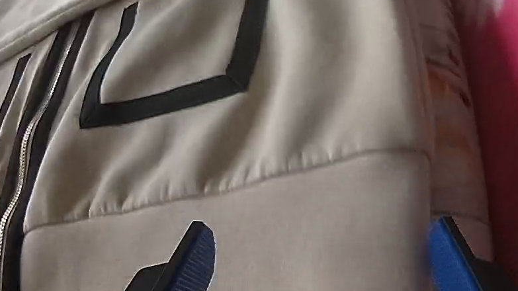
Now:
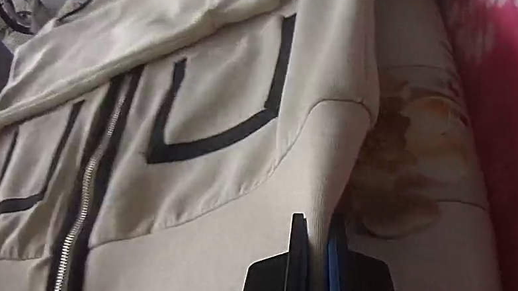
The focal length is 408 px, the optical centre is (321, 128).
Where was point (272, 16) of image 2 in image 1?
out of view
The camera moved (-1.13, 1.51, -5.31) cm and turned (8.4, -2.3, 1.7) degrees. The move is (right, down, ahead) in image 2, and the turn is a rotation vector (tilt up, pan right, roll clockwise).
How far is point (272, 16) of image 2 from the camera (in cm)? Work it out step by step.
In image 1: out of view, so can't triangulate
Depth by eye ≈ 29.8 cm
